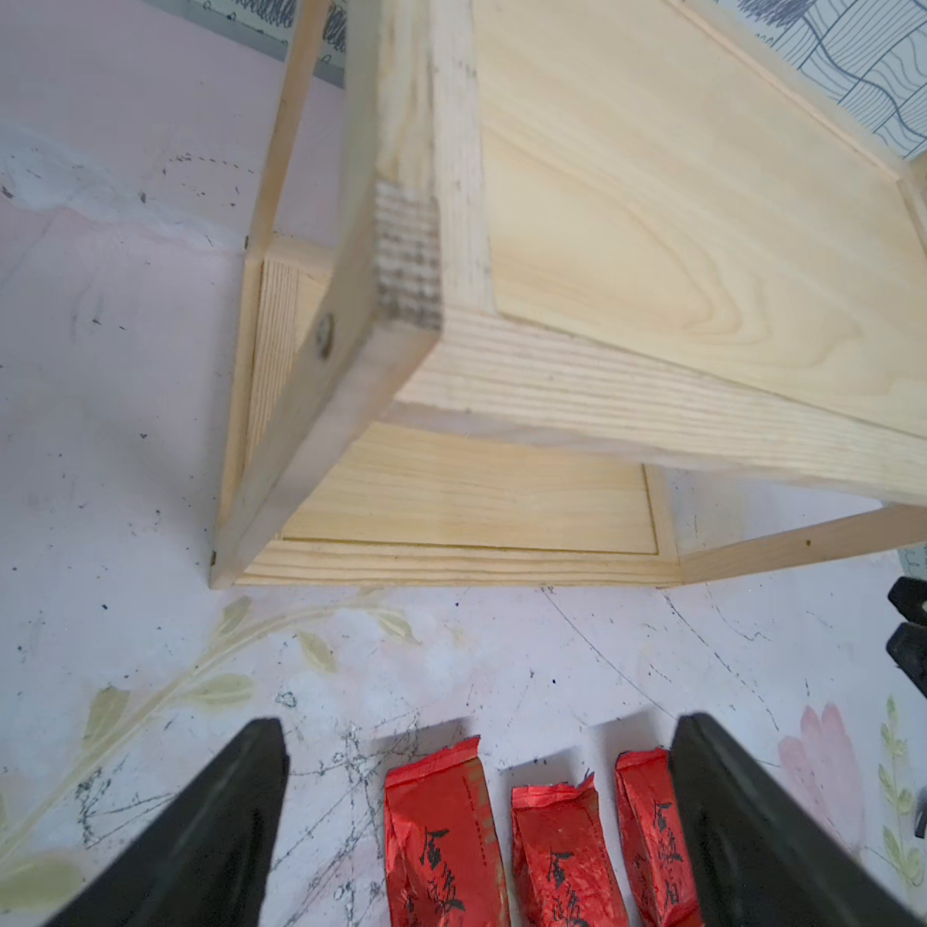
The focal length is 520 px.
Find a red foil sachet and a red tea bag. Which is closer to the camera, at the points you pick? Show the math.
Red foil sachet: pixel (656, 857), depth ≈ 29.2 cm
Red tea bag: pixel (445, 870), depth ≈ 23.5 cm
Depths: 23.5 < 29.2
Closer: red tea bag
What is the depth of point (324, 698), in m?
0.254
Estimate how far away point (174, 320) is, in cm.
27.3
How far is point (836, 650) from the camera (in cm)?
47.9
